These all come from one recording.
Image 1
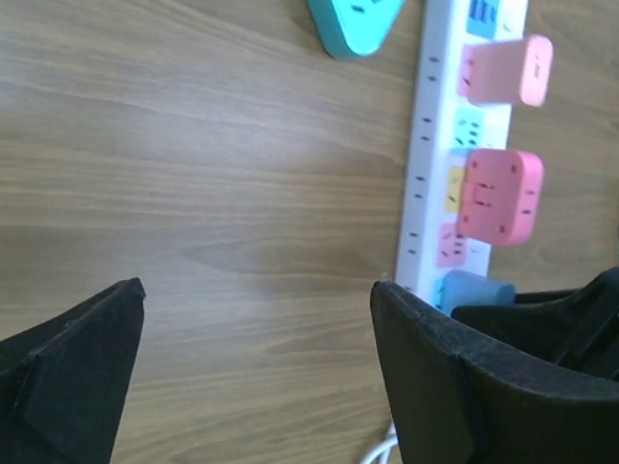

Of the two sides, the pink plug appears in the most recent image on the right.
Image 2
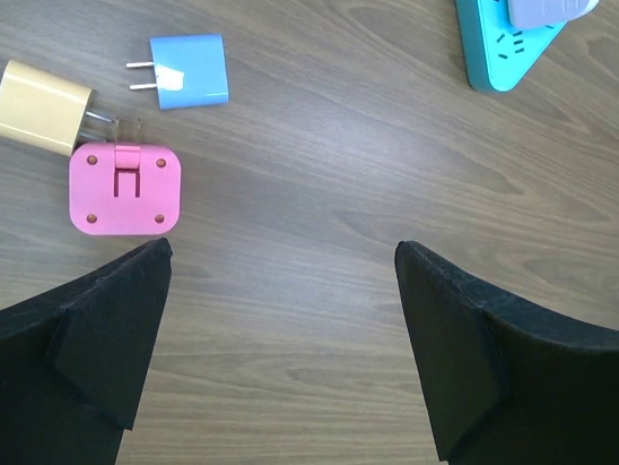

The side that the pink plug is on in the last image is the left.
